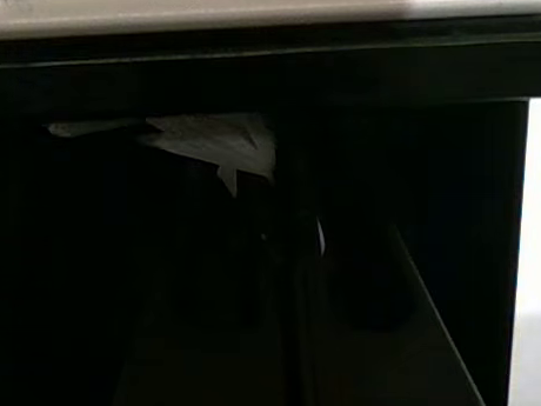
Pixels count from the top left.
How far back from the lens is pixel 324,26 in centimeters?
9.1 centimetres
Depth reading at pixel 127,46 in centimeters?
8.8 centimetres
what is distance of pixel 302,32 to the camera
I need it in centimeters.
9.0 centimetres
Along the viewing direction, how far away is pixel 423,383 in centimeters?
8.0 centimetres
